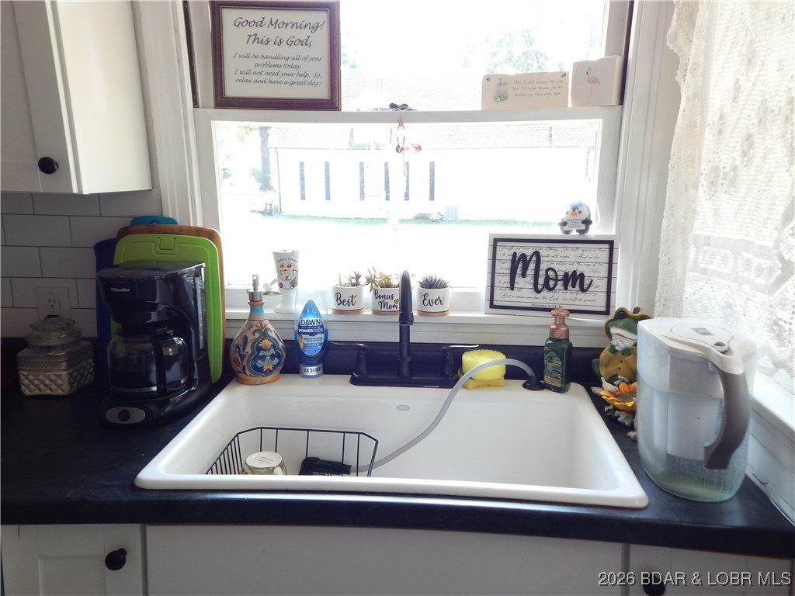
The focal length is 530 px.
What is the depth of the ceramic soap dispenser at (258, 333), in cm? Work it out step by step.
Edge pixels: (256, 274), (249, 384)
Real size ≈ 27.4 cm
Size in the image = sqrt((256 - 249)^2 + (384 - 274)^2) = 110 px
Distance = focal length * real size / size in the image = 530 * 27.4 / 110 = 132.0 cm
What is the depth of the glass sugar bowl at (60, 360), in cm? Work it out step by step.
Edge pixels: (54, 315), (54, 396)
Real size ≈ 20.2 cm
Size in the image = 396 - 315 = 81 px
Distance = focal length * real size / size in the image = 530 * 20.2 / 81 = 132.2 cm
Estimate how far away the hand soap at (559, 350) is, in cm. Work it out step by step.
Edge pixels: (561, 308), (555, 392)
Real size ≈ 19.5 cm
Size in the image = sqrt((561 - 555)^2 + (392 - 308)^2) = 84 px
Distance = focal length * real size / size in the image = 530 * 19.5 / 84 = 123.0 cm
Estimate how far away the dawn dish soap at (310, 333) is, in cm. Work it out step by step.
Edge pixels: (310, 298), (310, 378)
Real size ≈ 20.0 cm
Size in the image = 378 - 298 = 80 px
Distance = focal length * real size / size in the image = 530 * 20.0 / 80 = 132.5 cm
